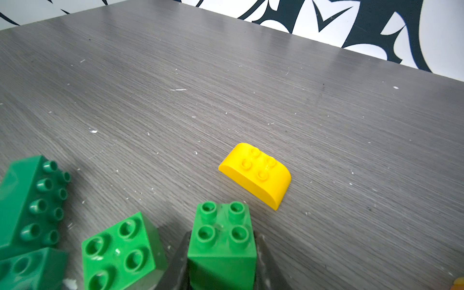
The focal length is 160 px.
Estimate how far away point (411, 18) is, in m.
0.322
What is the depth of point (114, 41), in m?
0.334
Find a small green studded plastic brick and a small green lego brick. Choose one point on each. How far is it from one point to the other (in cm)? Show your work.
Small green studded plastic brick: pixel (32, 186), depth ≈ 11.2 cm
Small green lego brick: pixel (221, 255), depth ≈ 6.9 cm
Difference across the image ≈ 13.3 cm
Depth difference = 11.2 - 6.9 = 4.3 cm
Total distance = sqrt(difference across the image^2 + depth difference^2) = sqrt(13.3^2 + 4.3^2) = 14.0 cm
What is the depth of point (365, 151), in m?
0.182
